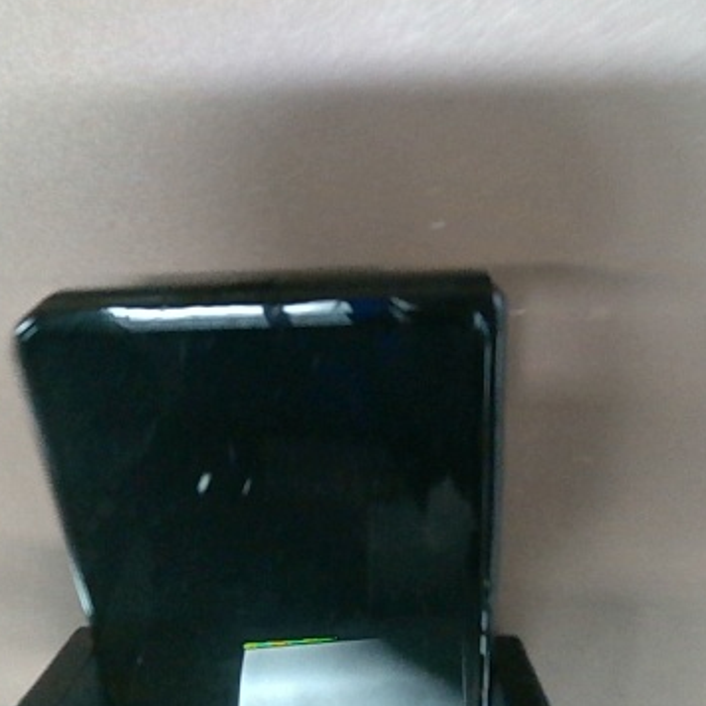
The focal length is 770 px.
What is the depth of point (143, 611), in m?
0.133
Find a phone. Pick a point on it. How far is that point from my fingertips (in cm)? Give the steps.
Where the fingertips would meet: pixel (305, 663), depth ~ 16.4 cm
Phone: pixel (274, 449), depth ~ 11.8 cm
Forward = object depth - fingertip depth = 11.8 - 16.4 = -4.6 cm
Right of the fingertips ~ -0.2 cm
Down from the fingertips ~ -5.0 cm
Total distance = sqrt(forward**2 + right**2 + down**2) = sqrt((-4.6)**2 + (-0.2)**2 + (-5.0)**2) = 6.8 cm
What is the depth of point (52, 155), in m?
0.129
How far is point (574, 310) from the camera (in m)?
0.123
